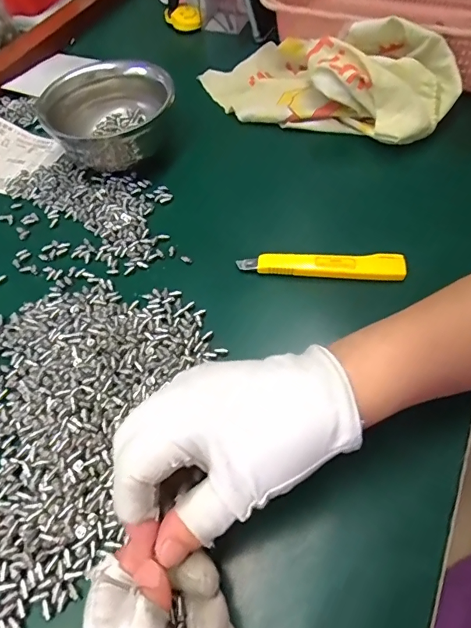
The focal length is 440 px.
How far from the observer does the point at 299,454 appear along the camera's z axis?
20.3 cm

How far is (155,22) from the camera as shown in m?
0.603

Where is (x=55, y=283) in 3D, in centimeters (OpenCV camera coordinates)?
(-15.0, -2.6, 36.1)

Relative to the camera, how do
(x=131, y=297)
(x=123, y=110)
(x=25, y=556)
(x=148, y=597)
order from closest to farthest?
(x=148, y=597) < (x=25, y=556) < (x=131, y=297) < (x=123, y=110)

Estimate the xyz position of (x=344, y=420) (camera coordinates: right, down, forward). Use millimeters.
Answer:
(51, 49, 205)

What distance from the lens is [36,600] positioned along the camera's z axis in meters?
0.241

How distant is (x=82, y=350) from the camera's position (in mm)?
313

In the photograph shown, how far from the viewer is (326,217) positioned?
52.9cm

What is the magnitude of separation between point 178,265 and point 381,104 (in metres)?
0.244

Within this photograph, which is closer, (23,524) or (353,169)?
(23,524)

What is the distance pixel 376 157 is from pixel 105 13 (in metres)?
0.455

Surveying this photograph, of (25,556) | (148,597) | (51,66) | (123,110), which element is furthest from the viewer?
(51,66)

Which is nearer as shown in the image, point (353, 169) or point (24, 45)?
point (353, 169)

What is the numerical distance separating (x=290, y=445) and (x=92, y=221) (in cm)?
28.8

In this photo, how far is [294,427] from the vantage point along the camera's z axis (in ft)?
0.667

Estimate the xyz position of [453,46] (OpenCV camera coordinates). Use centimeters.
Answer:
(21.2, -26.0, 41.9)

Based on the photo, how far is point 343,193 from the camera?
493 millimetres

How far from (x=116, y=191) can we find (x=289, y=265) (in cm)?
19.0

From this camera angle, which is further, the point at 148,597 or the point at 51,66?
the point at 51,66

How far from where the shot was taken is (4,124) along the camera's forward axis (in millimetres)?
474

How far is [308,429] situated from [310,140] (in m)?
0.350

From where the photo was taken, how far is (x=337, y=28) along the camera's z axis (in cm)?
42.0

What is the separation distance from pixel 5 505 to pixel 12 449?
0.035 metres
